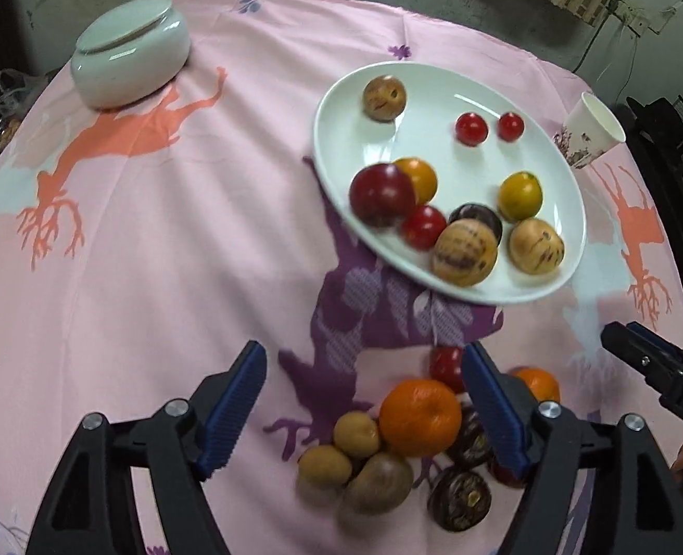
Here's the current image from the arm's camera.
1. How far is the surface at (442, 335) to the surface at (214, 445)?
6.7 inches.
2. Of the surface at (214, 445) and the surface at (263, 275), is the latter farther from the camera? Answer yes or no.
Yes.
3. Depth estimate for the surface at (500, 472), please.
6.5 inches.
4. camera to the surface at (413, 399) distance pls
6.2 inches.
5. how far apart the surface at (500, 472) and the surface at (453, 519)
1.9 inches.
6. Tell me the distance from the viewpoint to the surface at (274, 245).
8.3 inches.
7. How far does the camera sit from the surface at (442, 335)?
8.2 inches.
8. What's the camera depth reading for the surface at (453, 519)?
5.6 inches.
